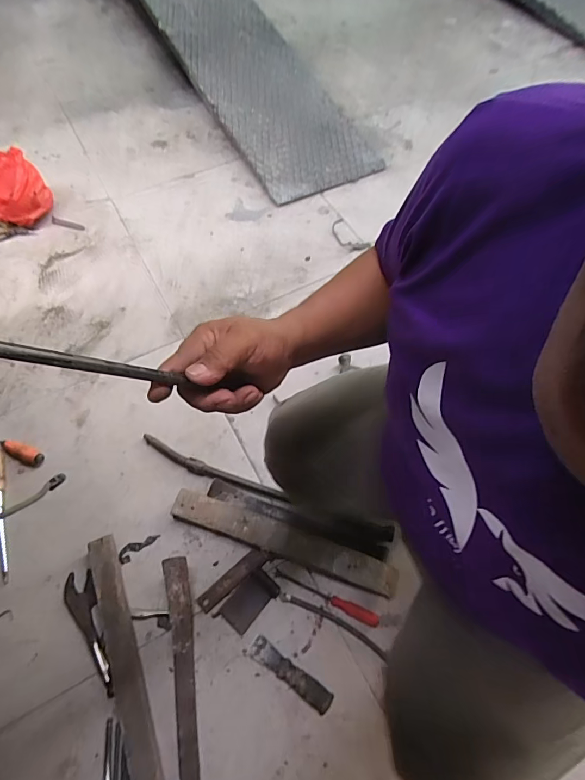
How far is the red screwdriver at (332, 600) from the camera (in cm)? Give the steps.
Edge pixels: (277, 572), (379, 623)
Real size parallel to the image plane: about 21.9 cm
Apparent size = sqrt((379 - 277)^2 + (623 - 572)^2) = 114 px
Focal length: about 420 px
Distance = focal length * real size / apparent size = 420 * 21.9 / 114 = 80.7 cm
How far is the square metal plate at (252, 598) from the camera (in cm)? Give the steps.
Edge pixels: (270, 576), (228, 624)
Real size parallel to the image plane: about 12.1 cm
Apparent size = sqrt((270 - 228)^2 + (624 - 576)^2) = 64 px
Distance = focal length * real size / apparent size = 420 * 12.1 / 64 = 79.4 cm
